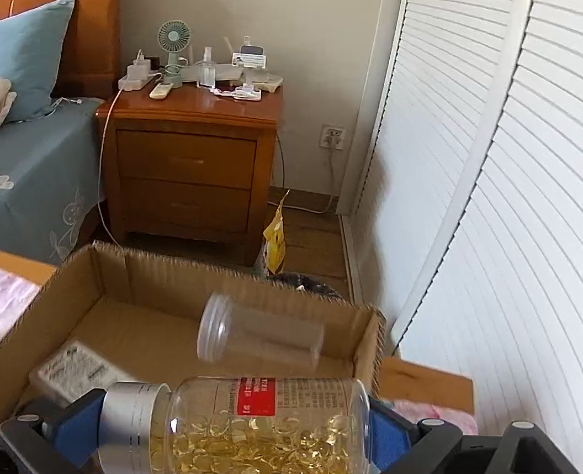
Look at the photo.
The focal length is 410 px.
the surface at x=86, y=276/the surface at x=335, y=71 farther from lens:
surface at x=335, y=71
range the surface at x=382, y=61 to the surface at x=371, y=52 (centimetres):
4.6
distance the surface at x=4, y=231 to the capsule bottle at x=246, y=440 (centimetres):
77.4
